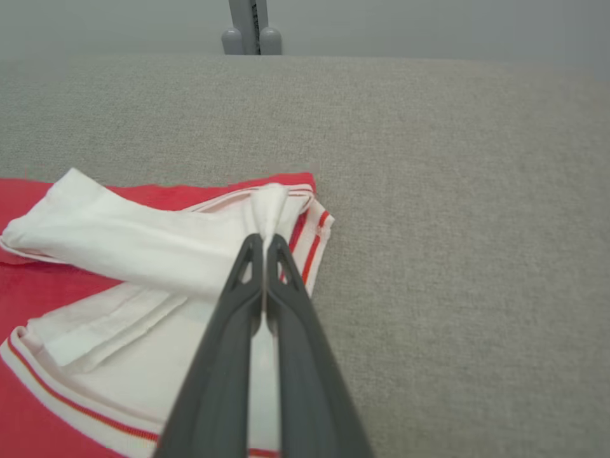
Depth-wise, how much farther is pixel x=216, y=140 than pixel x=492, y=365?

6.6 cm

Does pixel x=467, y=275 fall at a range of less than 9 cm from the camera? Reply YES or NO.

NO

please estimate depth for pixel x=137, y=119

24.1 cm

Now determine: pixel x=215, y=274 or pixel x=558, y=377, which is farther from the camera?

Pixel x=558, y=377

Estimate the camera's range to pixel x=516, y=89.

27.0 cm

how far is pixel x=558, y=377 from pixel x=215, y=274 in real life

17.3 cm

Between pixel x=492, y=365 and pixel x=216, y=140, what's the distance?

21.8 cm

